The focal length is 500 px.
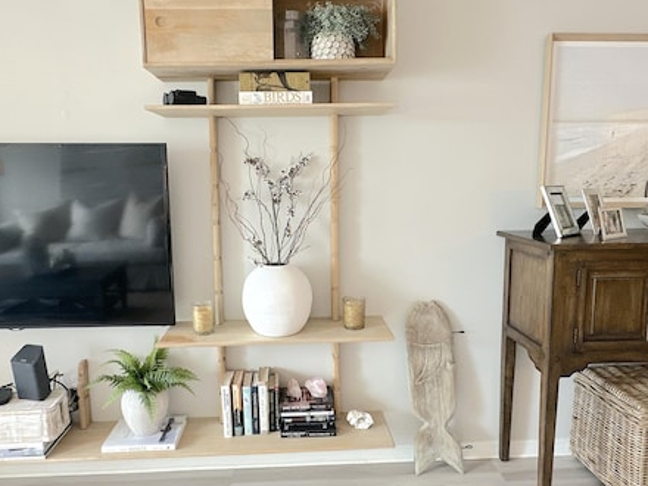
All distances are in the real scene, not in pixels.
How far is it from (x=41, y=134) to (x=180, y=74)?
643 mm

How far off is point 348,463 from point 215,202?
4.24 feet

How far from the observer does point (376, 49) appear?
199 cm

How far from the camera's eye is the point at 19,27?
1946mm

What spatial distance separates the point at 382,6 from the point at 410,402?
1685mm

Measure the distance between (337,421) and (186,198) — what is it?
1.15m

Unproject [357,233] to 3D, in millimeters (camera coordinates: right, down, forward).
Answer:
(141, -42, 2149)

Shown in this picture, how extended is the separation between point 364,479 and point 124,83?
1.93 m

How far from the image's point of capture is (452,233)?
2.18m

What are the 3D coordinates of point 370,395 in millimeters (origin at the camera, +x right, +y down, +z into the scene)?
(206, 681, 2234)

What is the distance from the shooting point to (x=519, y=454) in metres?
2.29

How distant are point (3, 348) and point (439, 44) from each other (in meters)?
2.25

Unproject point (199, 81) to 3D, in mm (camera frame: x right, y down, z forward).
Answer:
(-511, -660, 2008)

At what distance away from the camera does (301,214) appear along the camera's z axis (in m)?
2.12

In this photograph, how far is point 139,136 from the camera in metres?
2.02

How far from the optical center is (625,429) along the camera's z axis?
1.91m

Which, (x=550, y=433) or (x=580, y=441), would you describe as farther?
(x=580, y=441)

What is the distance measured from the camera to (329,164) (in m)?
2.09

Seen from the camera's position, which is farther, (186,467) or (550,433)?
(186,467)

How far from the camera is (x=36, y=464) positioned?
2078 millimetres
